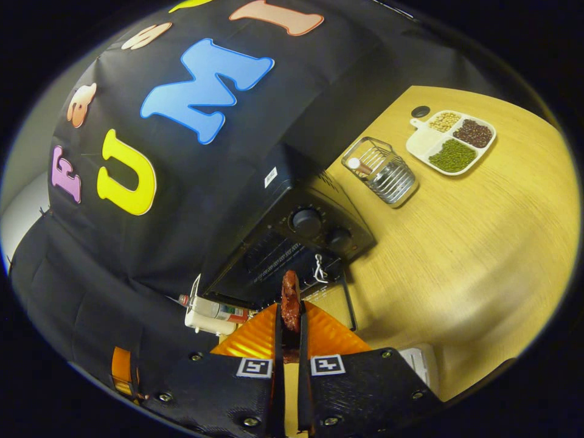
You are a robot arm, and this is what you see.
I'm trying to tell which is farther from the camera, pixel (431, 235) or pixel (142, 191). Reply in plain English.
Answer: The more distant is pixel (142, 191).
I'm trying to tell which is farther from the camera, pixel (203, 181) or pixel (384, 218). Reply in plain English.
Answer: The more distant is pixel (203, 181).
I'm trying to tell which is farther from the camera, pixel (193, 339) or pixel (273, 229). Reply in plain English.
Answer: The more distant is pixel (193, 339).
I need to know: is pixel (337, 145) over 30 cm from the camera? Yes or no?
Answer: yes
